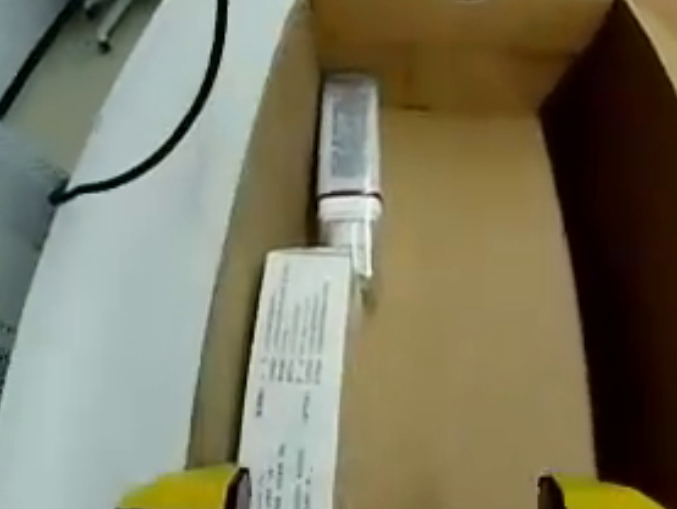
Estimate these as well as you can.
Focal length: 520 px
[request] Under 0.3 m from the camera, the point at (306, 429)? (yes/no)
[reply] Yes
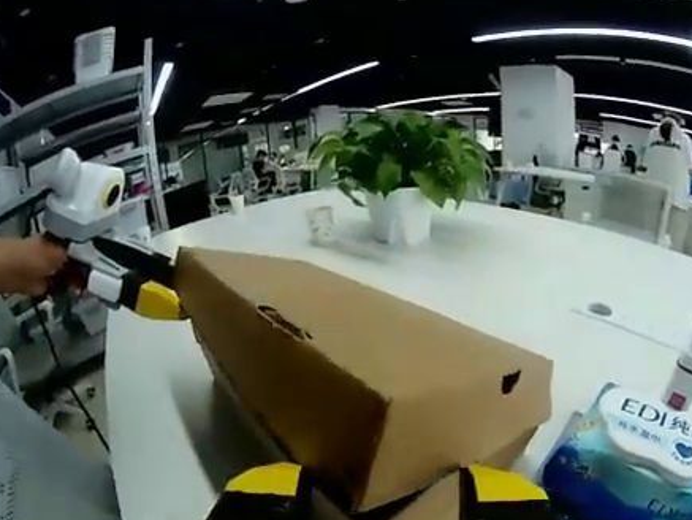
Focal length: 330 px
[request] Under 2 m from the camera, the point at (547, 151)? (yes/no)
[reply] No
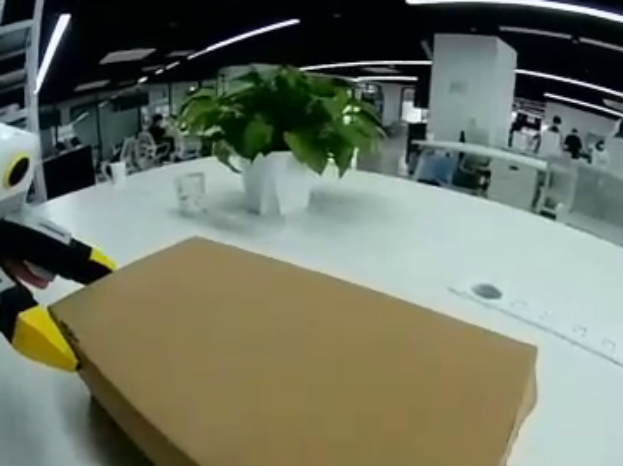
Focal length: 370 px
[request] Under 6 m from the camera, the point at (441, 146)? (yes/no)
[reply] Yes
